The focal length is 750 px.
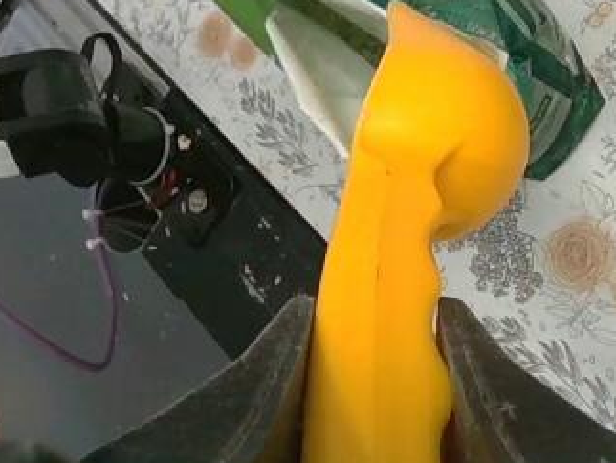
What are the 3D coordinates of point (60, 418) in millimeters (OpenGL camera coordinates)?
(-225, -170, -715)

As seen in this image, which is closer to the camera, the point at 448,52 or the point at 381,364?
the point at 381,364

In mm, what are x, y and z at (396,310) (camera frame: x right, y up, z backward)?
(15, -13, -126)

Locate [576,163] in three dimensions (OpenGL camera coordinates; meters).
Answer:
(0.158, 0.040, -0.428)

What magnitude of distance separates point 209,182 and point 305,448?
0.518 meters

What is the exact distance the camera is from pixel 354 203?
15.7 centimetres

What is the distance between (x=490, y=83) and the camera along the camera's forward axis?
0.641 feet

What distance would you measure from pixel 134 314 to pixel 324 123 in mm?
411

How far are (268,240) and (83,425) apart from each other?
26.5 centimetres

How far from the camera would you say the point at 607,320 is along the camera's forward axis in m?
0.410

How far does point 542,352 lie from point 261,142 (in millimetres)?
271

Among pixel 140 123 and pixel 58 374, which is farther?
pixel 58 374

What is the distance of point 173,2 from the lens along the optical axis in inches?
26.26

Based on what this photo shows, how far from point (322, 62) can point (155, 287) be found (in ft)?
1.278

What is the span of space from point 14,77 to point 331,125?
33.2cm

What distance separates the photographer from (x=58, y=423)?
28.18 inches

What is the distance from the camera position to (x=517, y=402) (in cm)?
9.0

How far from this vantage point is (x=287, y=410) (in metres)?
0.096

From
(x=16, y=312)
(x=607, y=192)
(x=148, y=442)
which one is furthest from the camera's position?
(x=16, y=312)

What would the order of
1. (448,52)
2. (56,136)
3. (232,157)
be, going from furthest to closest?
1. (232,157)
2. (56,136)
3. (448,52)

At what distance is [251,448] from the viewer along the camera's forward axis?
0.078 meters

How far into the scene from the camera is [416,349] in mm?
119
